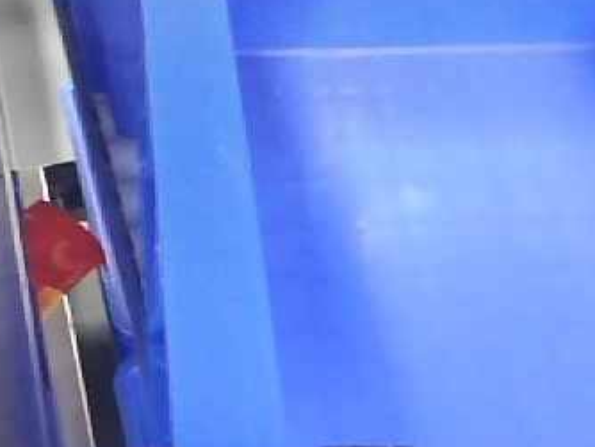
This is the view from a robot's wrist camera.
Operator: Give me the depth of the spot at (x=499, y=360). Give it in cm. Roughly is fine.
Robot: 31 centimeters.
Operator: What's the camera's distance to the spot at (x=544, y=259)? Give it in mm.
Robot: 334 millimeters.
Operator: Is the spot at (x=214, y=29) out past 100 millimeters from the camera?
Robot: Yes.
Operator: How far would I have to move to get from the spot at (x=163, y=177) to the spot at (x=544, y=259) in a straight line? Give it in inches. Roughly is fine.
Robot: 9 inches.
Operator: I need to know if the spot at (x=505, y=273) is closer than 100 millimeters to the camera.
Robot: No.
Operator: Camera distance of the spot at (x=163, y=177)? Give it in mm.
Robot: 152 millimeters.
